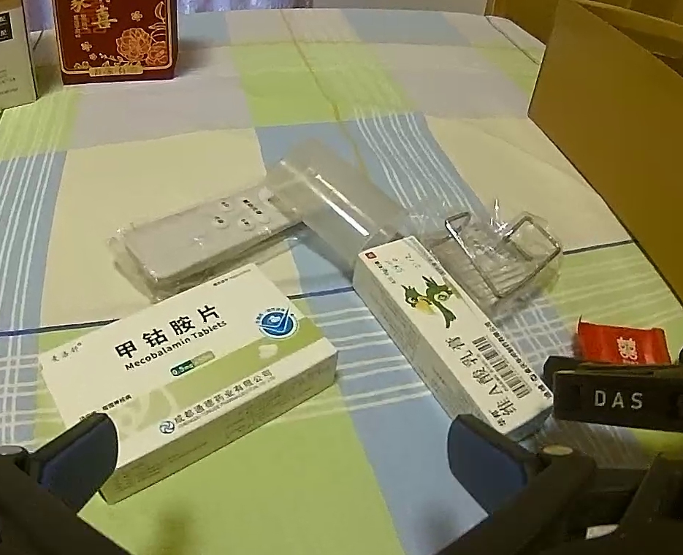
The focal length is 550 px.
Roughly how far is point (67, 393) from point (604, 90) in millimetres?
417

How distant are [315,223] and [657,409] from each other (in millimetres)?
201

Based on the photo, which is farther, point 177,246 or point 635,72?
point 635,72

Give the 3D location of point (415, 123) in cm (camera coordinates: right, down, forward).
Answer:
(6.3, -12.8, 44.3)

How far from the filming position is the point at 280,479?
220mm

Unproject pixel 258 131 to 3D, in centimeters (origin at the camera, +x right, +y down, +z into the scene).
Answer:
(-6.2, -11.1, 40.4)

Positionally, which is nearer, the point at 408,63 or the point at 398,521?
the point at 398,521

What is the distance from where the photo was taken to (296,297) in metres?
0.29

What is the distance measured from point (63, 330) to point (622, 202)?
396 millimetres

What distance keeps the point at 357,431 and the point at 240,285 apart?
0.09 m

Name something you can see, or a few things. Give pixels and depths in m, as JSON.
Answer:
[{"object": "long white ointment box", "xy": [452, 334], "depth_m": 0.257}, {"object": "red gift box", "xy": [112, 12], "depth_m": 0.392}, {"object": "white-and-green tablet box", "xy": [189, 370], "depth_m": 0.224}, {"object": "bagged remote", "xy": [200, 242], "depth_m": 0.288}]

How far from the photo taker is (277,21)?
57.9 cm

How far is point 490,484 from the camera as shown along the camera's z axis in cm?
11.2

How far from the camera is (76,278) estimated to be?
0.28 metres

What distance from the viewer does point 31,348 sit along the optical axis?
24.4 centimetres

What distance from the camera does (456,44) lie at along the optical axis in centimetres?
59.9

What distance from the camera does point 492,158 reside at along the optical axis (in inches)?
16.70

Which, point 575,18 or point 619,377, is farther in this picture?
point 575,18
